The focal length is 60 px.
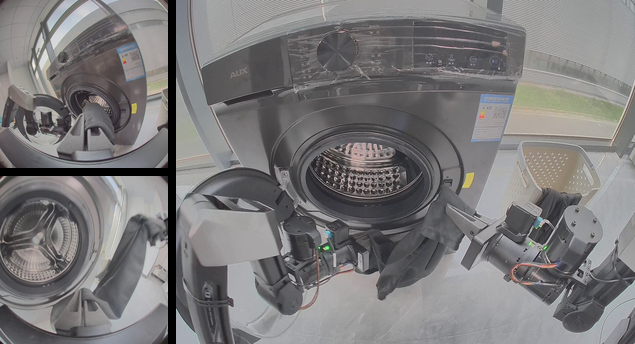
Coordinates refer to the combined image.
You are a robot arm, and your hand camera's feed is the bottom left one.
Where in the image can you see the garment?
(125,268)

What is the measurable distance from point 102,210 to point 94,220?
0.055 meters

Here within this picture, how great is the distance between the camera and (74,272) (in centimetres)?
24.7

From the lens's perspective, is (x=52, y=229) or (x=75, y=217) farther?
(x=52, y=229)

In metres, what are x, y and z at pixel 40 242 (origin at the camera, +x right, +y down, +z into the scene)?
(-0.287, -0.116, 0.304)

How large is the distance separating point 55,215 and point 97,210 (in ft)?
1.017

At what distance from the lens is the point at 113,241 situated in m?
1.864

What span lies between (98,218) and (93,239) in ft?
0.270

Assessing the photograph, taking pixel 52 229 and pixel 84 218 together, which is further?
pixel 52 229

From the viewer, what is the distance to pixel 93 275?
35.3 centimetres

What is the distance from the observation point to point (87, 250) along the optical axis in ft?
0.713

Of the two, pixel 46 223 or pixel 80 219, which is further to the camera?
pixel 46 223

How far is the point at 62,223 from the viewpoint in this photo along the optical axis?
369 millimetres

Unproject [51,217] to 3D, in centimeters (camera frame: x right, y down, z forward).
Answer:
(-21.1, -28.3, 28.3)

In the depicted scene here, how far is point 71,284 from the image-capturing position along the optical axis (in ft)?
0.797

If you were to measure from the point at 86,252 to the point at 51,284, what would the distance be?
0.203 m

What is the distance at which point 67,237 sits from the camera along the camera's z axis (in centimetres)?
44.7

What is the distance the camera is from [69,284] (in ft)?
0.738
